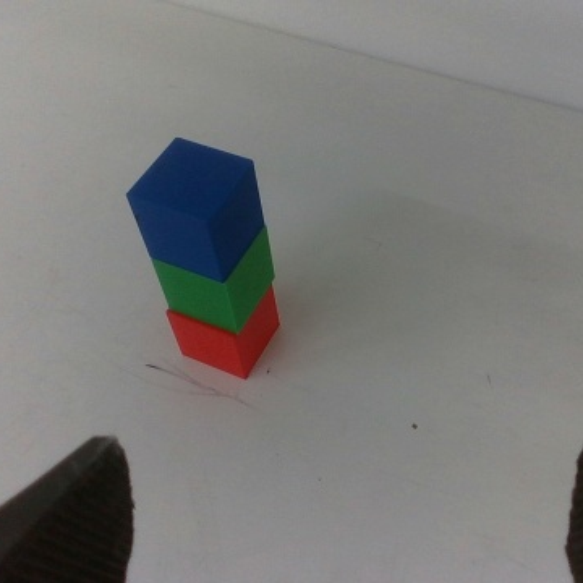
To grasp the blue cube at pixel (x=193, y=196), the gripper must open about 72 mm.
